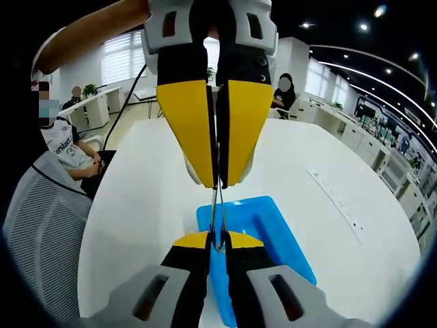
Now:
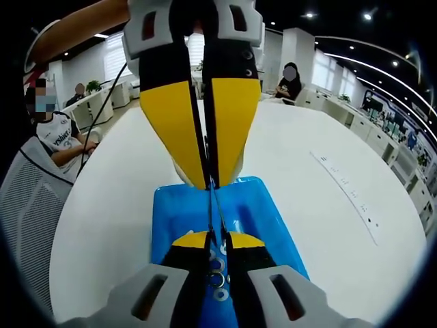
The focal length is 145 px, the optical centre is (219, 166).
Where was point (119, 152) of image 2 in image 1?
[136, 168]
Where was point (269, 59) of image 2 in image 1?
hidden
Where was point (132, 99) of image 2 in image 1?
[127, 105]
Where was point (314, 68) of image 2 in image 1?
[308, 76]
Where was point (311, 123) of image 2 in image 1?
[305, 138]
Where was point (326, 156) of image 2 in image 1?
[318, 172]
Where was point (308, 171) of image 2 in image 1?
[302, 185]
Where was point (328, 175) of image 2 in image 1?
[319, 188]
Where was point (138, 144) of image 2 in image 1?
[155, 161]
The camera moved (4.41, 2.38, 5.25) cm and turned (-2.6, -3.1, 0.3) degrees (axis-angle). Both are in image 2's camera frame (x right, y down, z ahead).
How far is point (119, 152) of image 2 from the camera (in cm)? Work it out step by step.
Match in image 1: (136, 168)
Lens distortion: too large to triangulate
Depth ≈ 27.7 cm
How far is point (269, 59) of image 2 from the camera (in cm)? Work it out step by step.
Match in image 1: hidden, so can't triangulate
Depth ≈ 322.7 cm
